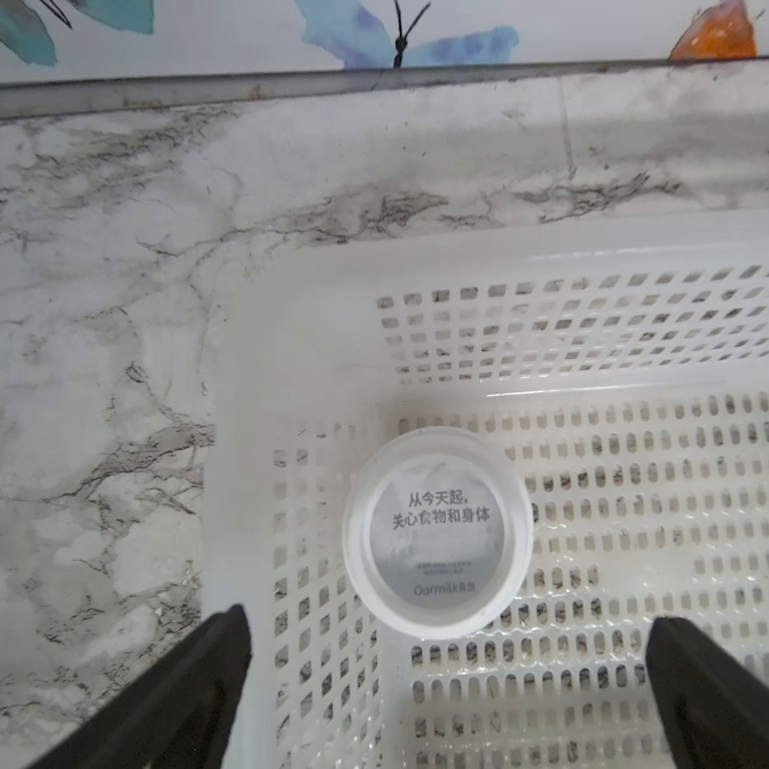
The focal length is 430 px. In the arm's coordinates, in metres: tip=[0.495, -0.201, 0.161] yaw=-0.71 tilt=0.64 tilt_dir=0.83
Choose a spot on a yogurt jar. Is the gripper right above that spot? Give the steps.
Yogurt jar: at (436, 532)
Spot straight below the gripper: (440, 575)
Error right in the image ≈ -0.003 m
Error up in the image ≈ 0.014 m
Image right, in the arm's axes = (cos(yaw), sin(yaw)) = (cos(-0.71), sin(-0.71)) = (0.758, -0.652)
Image up, in the arm's axes = (-sin(yaw), cos(yaw)) = (0.652, 0.758)
Move = error right · image right + error up · image up = -0.003 · (0.758, -0.652) + 0.014 · (0.652, 0.758) = (0.007, 0.013) m
Goal = tip + move = (0.495, -0.201) + (0.007, 0.013) = (0.502, -0.188) m
Distance to move = √(0.007² + 0.013²) = 0.015 m
Lined up (within 0.02 m)? 0.015 < 0.02, so yes
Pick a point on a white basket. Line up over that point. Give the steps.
White basket: at (761, 393)
Spot straight below the gripper: (440, 575)
Error right in the image ≈ 0.179 m
Error up in the image ≈ 0.074 m
Image right, in the arm's axes = (cos(yaw), sin(yaw)) = (cos(-0.71), sin(-0.71)) = (0.758, -0.652)
Image up, in the arm's axes = (-sin(yaw), cos(yaw)) = (0.652, 0.758)
Move = error right · image right + error up · image up = 0.179 · (0.758, -0.652) + 0.074 · (0.652, 0.758) = (0.184, -0.061) m
Goal = tip + move = (0.495, -0.201) + (0.184, -0.061) = (0.679, -0.262) m
Distance to move = √(0.184² + (-0.061)²) = 0.194 m
Lined up already (within 0.02 m)? 0.194 ≥ 0.02, so no
